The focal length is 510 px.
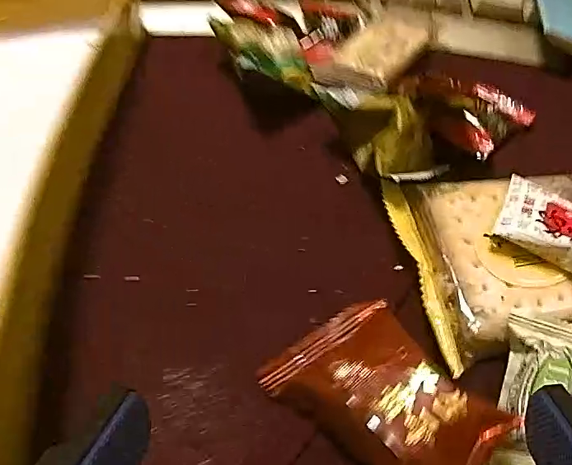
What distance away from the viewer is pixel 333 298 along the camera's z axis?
175 mm

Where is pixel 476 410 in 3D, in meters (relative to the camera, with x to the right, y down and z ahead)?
(0.053, 0.050, 0.129)

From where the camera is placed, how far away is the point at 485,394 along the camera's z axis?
15.3 centimetres

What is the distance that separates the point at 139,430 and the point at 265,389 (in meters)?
0.06

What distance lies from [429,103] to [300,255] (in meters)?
0.08

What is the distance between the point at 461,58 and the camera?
0.24 m

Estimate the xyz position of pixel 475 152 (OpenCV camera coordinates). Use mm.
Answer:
(76, -33, 194)

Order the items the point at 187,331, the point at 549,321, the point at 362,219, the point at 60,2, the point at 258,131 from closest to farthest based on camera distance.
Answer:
the point at 549,321 → the point at 187,331 → the point at 362,219 → the point at 258,131 → the point at 60,2

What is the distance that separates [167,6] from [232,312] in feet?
0.64

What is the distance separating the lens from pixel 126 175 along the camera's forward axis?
0.21 m

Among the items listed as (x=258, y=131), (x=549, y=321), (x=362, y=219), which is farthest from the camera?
(x=258, y=131)

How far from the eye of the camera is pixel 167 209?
7.75 inches

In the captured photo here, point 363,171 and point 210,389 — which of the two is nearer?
point 210,389

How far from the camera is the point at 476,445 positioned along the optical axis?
0.12m

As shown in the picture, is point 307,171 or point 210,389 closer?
point 210,389

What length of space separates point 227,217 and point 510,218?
104 mm

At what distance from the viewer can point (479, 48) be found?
0.25 m

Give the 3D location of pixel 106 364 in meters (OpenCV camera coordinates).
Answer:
(-0.063, 0.045, 0.164)

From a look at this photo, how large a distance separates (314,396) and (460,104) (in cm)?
13.5

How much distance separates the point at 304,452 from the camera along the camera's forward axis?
14.7 centimetres

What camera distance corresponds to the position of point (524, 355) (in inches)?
5.76

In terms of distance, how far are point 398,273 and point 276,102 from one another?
0.322ft

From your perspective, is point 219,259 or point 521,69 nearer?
point 219,259
